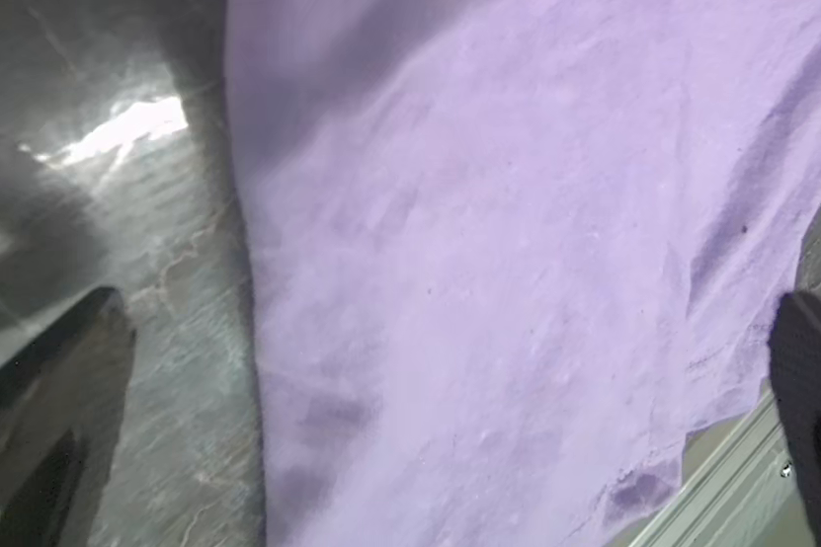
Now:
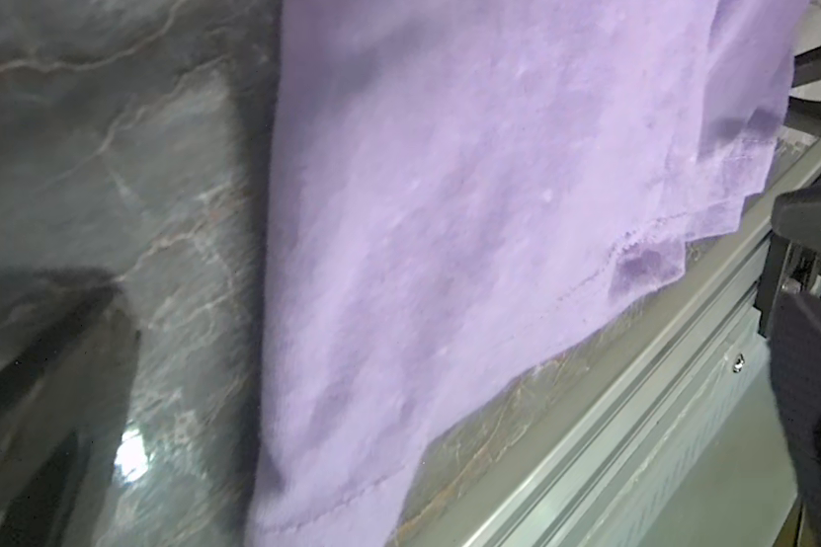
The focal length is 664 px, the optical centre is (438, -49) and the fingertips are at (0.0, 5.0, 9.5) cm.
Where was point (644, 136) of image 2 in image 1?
[623, 412]
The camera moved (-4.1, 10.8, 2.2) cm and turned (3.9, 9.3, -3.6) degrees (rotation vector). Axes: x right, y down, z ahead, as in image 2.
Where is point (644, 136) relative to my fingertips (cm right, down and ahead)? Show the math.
In image 1: (623, 412)
Lens distortion: small
With the camera's turn undone = (623, 412) rotated by (-3.9, -9.3, 3.6) degrees = (486, 475)
Disparity in y = 475 − 136 = 339 px
Pixels from centre = 475 − (-49) = 524 px
Depth = (focal length × move down − pixels from centre × move ahead) ÷ disparity = (664 × 10.8 − 524 × 2.2) ÷ 339 = (7171.2 − 1152.8) ÷ 339 = 6018.4 ÷ 339 = 17.8 cm
Right of the camera ≈ 5.5 cm
Down from the camera ≈ 4.7 cm
From the fingertips = (right, down, depth) − fingertips = (5.5, 4.7, 17.8) − (0.0, 5.0, 9.5) = (5.5, -0.3, 8.3) cm
Would the fingertips close on that exact spot? no
